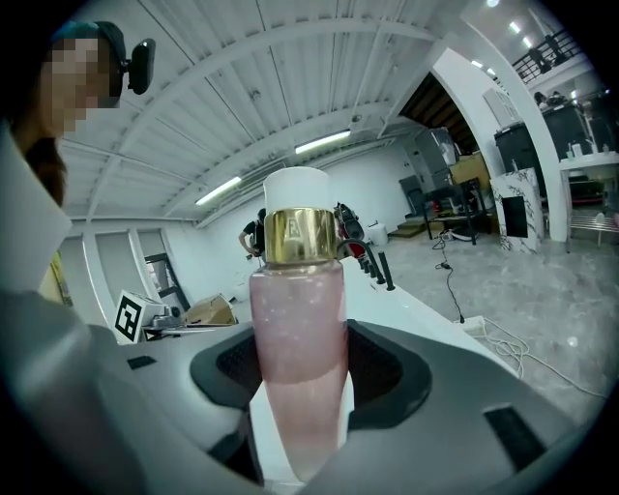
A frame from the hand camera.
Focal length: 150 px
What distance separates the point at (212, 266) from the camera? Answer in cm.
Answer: About 371 centimeters
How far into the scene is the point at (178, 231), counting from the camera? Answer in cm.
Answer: About 299 centimeters
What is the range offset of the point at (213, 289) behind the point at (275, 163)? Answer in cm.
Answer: About 60 centimeters
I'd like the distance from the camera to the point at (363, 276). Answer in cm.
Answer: About 95 centimeters
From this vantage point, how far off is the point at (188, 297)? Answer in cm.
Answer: About 274 centimeters
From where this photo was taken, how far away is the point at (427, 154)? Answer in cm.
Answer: About 210 centimeters
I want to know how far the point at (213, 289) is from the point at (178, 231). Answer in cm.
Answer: About 178 centimeters
